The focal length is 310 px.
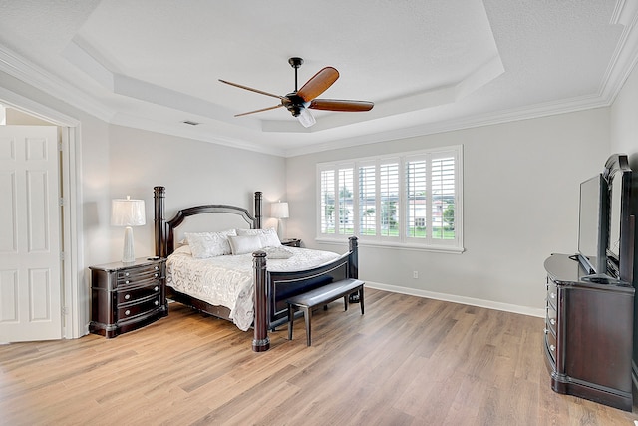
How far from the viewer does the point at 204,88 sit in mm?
3760

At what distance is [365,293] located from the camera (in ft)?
16.9

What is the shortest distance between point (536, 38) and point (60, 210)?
15.6 ft

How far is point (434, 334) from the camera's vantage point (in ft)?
11.5

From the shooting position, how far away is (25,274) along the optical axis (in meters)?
3.30

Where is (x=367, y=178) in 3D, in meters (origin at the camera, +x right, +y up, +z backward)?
(0.85, 0.62, -5.51)

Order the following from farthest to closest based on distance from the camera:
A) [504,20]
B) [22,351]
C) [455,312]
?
[455,312] > [22,351] > [504,20]

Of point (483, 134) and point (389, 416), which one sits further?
point (483, 134)

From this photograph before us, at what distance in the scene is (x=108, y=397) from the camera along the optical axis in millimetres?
2379

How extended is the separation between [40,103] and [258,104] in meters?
2.31

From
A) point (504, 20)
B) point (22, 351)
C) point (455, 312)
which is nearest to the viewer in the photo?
point (504, 20)

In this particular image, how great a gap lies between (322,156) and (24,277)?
4588 millimetres

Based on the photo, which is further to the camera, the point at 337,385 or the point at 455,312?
the point at 455,312

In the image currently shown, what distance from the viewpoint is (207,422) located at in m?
2.10

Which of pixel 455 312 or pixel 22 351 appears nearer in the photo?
pixel 22 351

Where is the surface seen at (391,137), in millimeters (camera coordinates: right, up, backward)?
(1194, 1251, -5160)

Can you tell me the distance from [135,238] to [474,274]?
4788 millimetres

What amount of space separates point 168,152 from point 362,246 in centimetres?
351

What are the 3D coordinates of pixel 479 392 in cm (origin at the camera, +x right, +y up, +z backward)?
(125, -139, -243)

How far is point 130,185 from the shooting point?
424 cm

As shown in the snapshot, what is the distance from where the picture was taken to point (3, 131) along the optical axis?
126 inches

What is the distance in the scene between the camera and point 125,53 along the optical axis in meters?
2.91

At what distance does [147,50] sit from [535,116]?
175 inches
